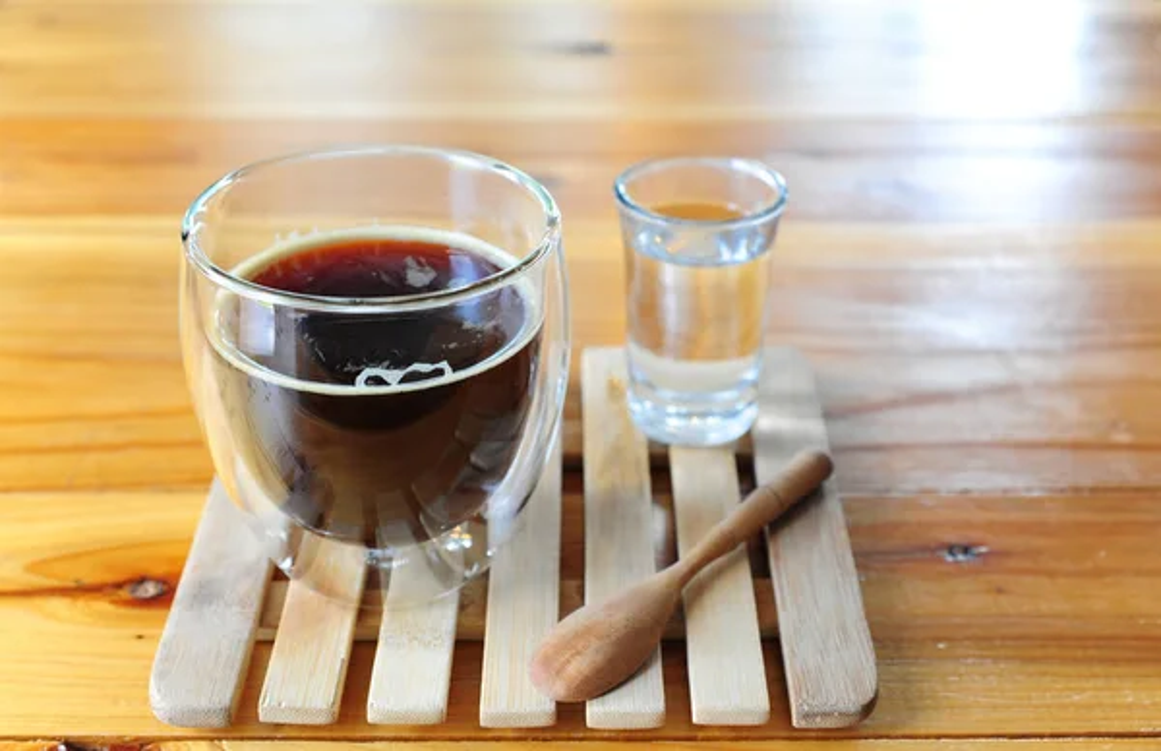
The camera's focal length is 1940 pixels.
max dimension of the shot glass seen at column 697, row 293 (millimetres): 76
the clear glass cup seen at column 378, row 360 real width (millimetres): 89
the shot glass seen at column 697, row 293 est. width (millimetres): 37
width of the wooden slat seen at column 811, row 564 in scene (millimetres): 19
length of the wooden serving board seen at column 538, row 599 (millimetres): 160
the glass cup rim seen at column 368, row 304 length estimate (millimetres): 83
